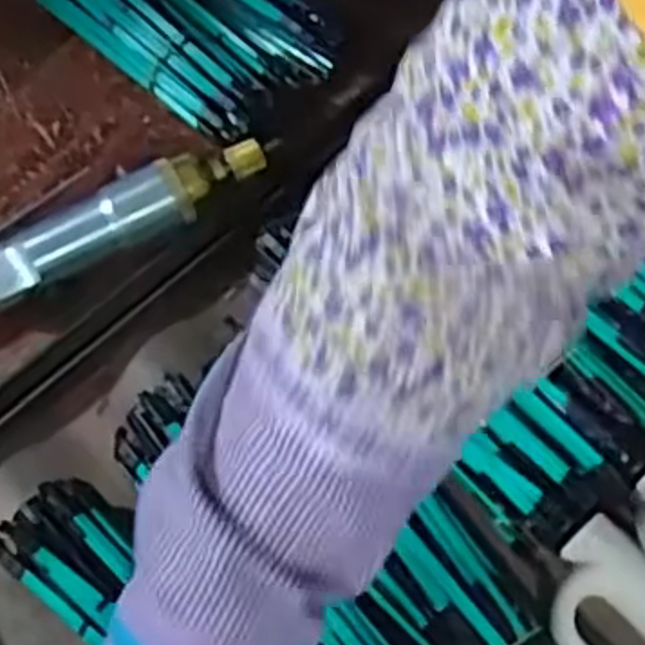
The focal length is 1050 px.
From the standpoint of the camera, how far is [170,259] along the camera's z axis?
59.7 centimetres

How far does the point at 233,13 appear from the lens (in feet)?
2.166

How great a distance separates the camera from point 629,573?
486 mm

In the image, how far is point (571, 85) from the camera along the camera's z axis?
0.274 meters

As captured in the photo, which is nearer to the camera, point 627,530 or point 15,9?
point 627,530

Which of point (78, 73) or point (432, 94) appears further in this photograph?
point (78, 73)

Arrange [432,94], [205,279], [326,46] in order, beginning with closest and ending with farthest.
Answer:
[432,94], [205,279], [326,46]

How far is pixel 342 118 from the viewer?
647 mm

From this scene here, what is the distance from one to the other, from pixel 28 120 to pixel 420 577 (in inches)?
15.10

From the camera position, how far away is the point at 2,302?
0.570 m

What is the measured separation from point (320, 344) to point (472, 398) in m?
0.054

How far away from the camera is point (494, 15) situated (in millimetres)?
293

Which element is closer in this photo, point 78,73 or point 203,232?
point 203,232

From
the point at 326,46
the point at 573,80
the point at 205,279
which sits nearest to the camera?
the point at 573,80

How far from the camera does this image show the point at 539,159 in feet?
0.925

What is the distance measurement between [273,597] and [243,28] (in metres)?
0.409

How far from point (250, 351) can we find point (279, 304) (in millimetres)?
21

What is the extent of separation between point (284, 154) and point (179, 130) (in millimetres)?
78

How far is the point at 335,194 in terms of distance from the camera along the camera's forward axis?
33.8cm

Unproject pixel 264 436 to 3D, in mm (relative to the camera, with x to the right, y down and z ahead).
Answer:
(-20, 39, 361)

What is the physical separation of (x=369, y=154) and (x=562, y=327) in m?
0.094

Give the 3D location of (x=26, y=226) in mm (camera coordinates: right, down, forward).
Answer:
(-165, -53, 583)

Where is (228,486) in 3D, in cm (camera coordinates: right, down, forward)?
(-3.3, 5.7, 36.7)
